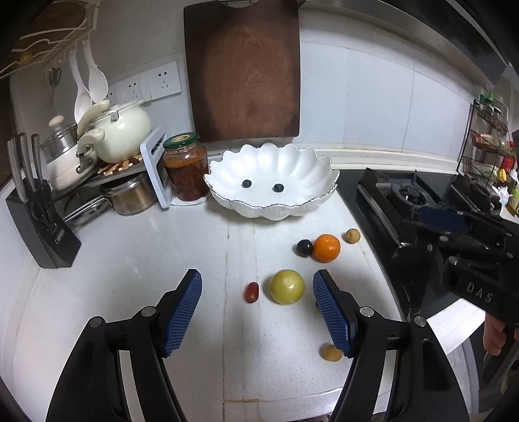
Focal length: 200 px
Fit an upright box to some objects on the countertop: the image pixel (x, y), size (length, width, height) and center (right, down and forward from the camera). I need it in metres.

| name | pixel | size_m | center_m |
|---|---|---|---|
| green round fruit | [287, 286] | [0.042, 0.035, 0.044] | [0.036, 0.105, 0.247] |
| dark purple fruit | [304, 248] | [0.026, 0.017, 0.025] | [0.073, 0.062, 0.311] |

